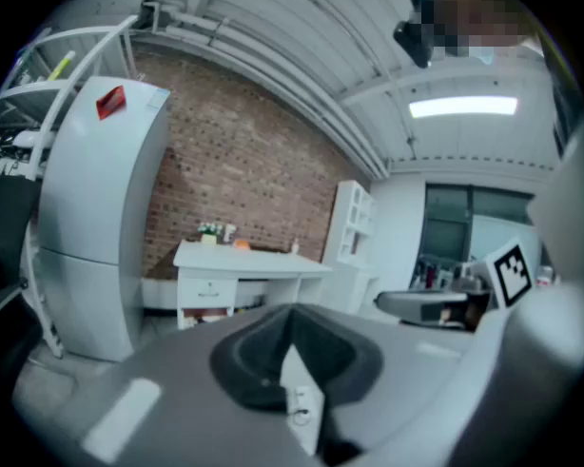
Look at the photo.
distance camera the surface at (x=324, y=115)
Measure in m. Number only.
1.47
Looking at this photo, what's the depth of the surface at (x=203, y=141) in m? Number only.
0.96
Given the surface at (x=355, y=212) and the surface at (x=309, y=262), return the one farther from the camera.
surface at (x=355, y=212)
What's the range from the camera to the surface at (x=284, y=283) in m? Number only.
1.22
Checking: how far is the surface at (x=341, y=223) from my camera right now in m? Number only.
1.89
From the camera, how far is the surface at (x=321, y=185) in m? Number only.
1.89
